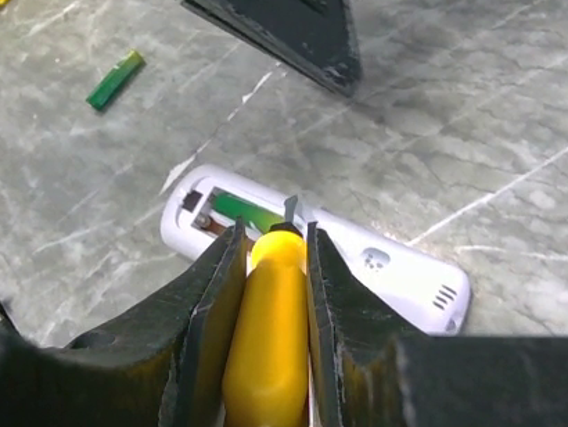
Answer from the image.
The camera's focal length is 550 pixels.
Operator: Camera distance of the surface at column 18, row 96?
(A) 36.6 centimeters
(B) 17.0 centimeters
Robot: (A) 36.6 centimeters
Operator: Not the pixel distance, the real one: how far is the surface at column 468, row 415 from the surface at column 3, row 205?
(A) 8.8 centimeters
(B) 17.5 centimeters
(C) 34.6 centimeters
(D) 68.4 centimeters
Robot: (C) 34.6 centimeters
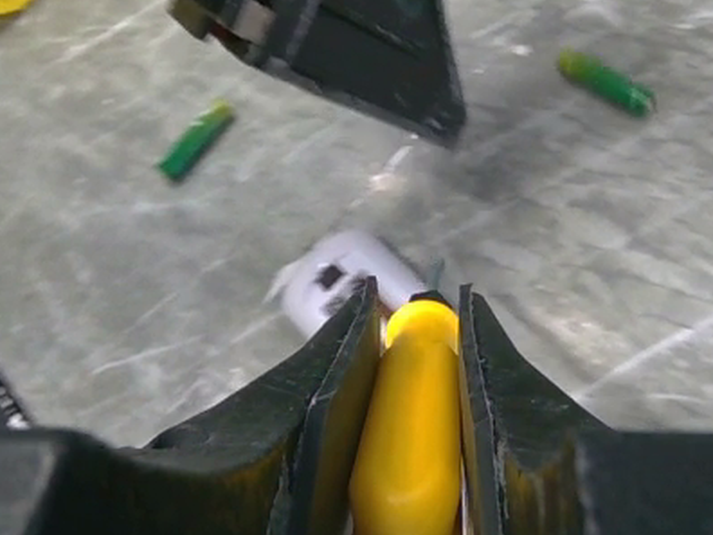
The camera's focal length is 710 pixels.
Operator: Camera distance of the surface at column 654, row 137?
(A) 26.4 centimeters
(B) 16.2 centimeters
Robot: (A) 26.4 centimeters
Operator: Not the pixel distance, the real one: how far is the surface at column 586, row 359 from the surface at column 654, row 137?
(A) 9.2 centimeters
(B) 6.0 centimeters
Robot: (A) 9.2 centimeters
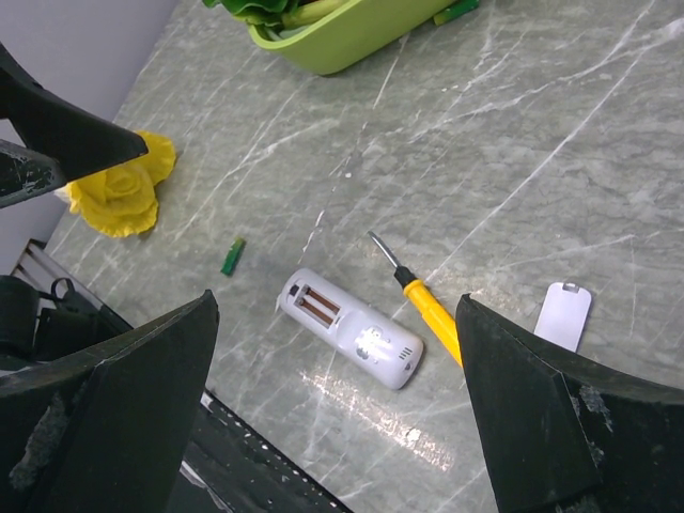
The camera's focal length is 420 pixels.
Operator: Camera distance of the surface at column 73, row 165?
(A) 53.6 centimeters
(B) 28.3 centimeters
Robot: (B) 28.3 centimeters
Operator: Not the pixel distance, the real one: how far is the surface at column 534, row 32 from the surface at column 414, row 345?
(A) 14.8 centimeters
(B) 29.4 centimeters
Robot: (B) 29.4 centimeters
